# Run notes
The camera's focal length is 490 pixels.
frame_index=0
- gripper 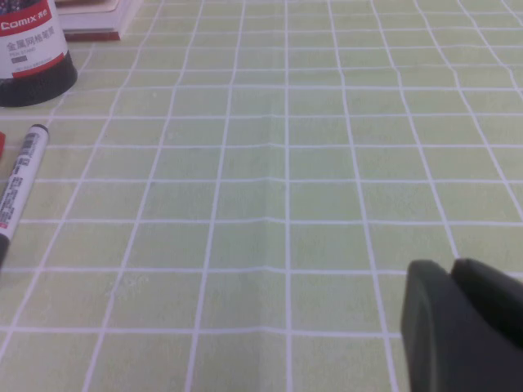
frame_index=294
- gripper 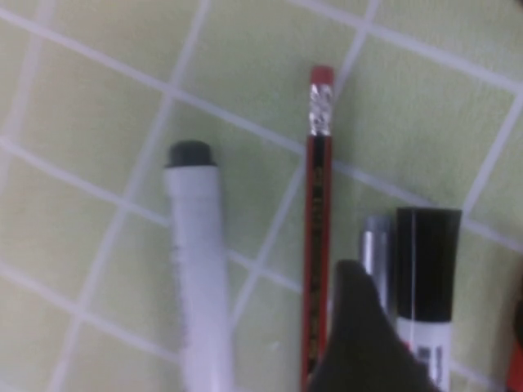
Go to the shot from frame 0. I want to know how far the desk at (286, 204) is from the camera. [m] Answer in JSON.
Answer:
{"answer_m": 0.318}
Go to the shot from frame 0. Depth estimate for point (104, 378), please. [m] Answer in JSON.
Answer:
{"answer_m": 0.236}
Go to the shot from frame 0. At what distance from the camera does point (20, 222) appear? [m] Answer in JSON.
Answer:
{"answer_m": 0.316}
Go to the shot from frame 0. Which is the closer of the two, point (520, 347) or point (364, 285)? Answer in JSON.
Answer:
{"answer": "point (520, 347)"}
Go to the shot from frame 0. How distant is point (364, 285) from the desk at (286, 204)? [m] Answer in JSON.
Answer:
{"answer_m": 0.077}
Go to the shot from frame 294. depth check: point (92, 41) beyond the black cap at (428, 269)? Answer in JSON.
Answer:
{"answer": true}
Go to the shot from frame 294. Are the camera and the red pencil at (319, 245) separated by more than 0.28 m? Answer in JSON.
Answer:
{"answer": false}
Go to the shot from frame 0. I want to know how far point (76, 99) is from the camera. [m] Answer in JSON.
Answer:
{"answer_m": 0.424}
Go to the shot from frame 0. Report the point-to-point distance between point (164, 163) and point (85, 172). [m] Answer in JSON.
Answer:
{"answer_m": 0.055}
